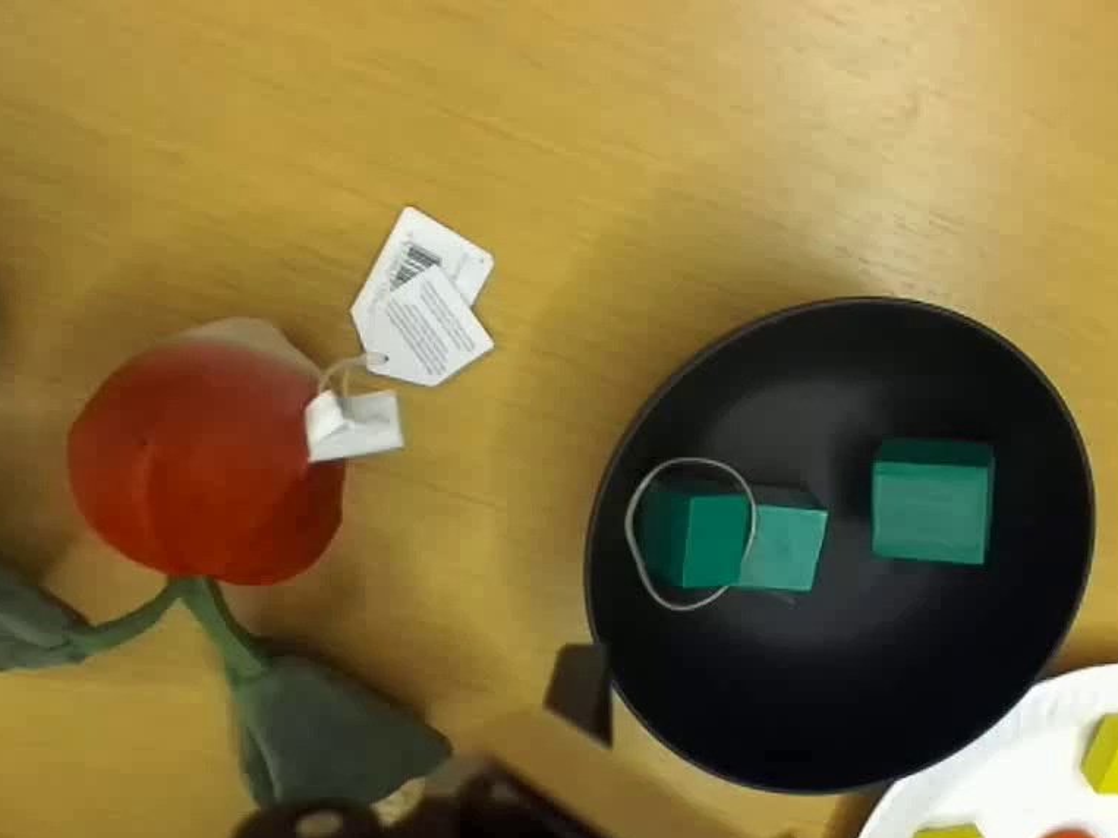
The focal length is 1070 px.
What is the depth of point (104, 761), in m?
0.393
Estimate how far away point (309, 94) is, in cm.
33.2
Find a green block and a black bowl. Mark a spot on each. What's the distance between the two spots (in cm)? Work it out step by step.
Green block: at (932, 473), depth ~ 37.0 cm
Black bowl: at (815, 690), depth ~ 41.3 cm
Difference in the image plane ~ 8.9 cm
Depth difference = 41.3 - 37.0 = 4.3 cm
Distance = sqrt(difference in the image plane**2 + depth difference**2) = sqrt(8.9**2 + 4.3**2) = 9.9 cm
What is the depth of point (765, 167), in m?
0.362
